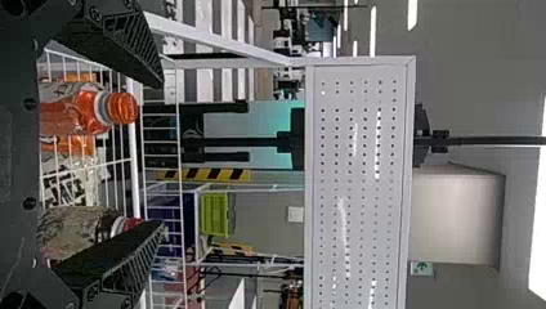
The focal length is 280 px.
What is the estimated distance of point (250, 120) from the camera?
226.2 centimetres

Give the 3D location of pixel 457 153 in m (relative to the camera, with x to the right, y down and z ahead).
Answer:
(1.709, 0.005, 2.560)

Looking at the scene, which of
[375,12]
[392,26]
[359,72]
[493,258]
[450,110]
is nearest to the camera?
[359,72]

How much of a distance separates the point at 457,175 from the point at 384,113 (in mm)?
1950

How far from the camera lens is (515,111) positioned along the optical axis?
6.501 ft

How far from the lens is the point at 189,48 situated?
110.76 inches

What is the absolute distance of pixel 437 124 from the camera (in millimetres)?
2984

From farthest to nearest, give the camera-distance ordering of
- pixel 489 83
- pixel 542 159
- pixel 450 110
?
pixel 450 110, pixel 489 83, pixel 542 159

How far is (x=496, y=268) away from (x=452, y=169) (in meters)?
0.775

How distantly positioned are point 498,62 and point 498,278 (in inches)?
64.95

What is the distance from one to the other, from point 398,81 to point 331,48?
312.94 inches

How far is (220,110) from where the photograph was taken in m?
1.734

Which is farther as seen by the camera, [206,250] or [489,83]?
[489,83]

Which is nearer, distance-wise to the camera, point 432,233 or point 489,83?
point 432,233

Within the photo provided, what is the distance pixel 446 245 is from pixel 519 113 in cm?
107.2

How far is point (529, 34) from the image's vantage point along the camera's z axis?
1932 millimetres

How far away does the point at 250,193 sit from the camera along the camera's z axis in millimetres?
2289

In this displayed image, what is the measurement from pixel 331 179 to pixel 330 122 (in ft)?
0.346

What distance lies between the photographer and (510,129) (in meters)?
2.011

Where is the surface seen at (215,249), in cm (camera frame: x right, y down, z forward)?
(-46.5, 77.6, 225.3)

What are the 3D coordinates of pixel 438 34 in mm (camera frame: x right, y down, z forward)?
(1853, -1338, 3096)

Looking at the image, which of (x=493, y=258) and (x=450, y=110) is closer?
(x=493, y=258)

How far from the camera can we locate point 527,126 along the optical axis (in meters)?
1.874
